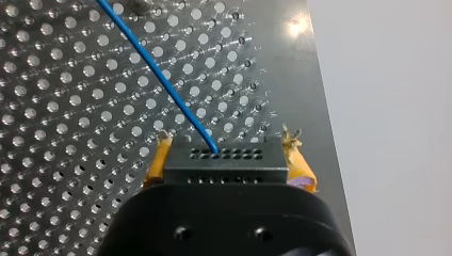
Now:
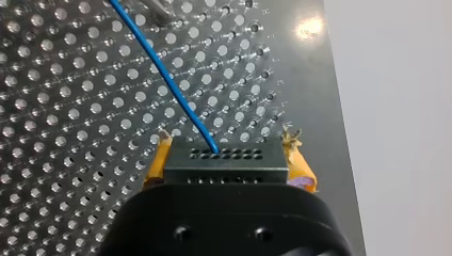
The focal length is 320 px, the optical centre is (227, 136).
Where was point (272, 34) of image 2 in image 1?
[253, 22]
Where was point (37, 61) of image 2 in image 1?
[13, 52]
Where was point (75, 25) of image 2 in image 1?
[51, 15]
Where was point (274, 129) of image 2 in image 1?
[258, 119]
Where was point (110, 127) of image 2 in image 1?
[90, 120]
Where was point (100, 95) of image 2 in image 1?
[79, 87]
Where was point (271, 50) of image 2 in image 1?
[252, 38]
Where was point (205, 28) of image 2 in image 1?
[184, 16]
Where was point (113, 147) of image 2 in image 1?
[94, 140]
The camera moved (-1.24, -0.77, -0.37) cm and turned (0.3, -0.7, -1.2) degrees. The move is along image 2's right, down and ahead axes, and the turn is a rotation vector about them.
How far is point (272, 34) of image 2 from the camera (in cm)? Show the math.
Match in image 1: (253, 22)
Lens distortion: small
Without the rotation = (253, 22) rotated by (-0.3, 0.7, 1.2) degrees = (259, 24)
Shift in x = 259 - 272 = -13 px
Pixels from centre = 259 - 227 = 32 px
Depth = (focal length × move right - pixels from centre × move ahead) / shift = (320 × (-1.24) - 32 × (-0.37)) / (-13) = (-396.8 - (-11.84)) / (-13) = -384.96 / (-13) = 29.6 cm
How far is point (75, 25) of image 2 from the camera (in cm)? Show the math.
Match in image 1: (51, 15)
Lens distortion: small
Without the rotation = (51, 15) rotated by (-0.3, 0.7, 1.2) degrees = (59, 14)
Shift in x = 59 - 75 = -16 px
Pixels from centre = 59 - 227 = -168 px
Depth = (focal length × move right - pixels from centre × move ahead) / shift = (320 × (-1.24) - (-168) × (-0.37)) / (-16) = (-396.8 - 62.16) / (-16) = -458.96 / (-16) = 28.7 cm
